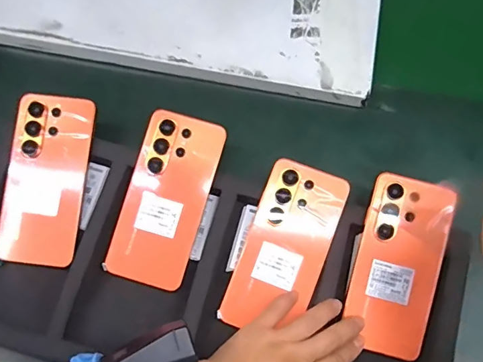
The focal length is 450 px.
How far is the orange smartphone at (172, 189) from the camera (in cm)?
44.9
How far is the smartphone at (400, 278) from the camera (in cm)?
42.5
